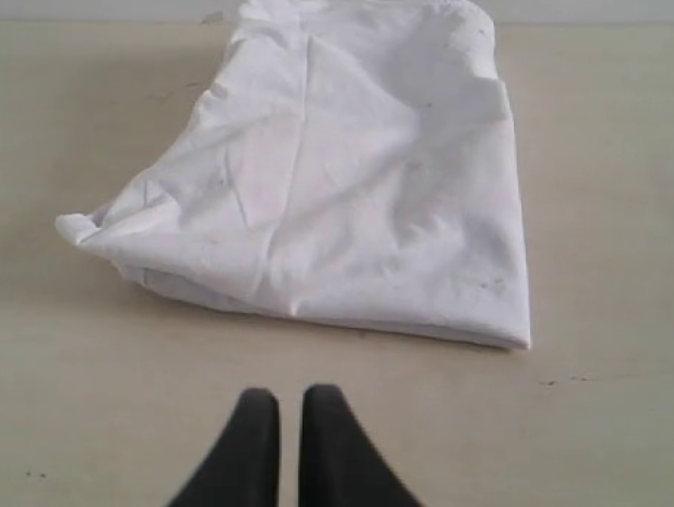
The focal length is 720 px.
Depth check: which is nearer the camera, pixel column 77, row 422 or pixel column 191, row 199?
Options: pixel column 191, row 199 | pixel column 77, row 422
pixel column 77, row 422

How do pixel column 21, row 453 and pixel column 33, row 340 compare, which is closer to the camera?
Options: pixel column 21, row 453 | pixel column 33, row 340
pixel column 21, row 453

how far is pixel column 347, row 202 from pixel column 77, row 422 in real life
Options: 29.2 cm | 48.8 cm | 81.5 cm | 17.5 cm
17.5 cm

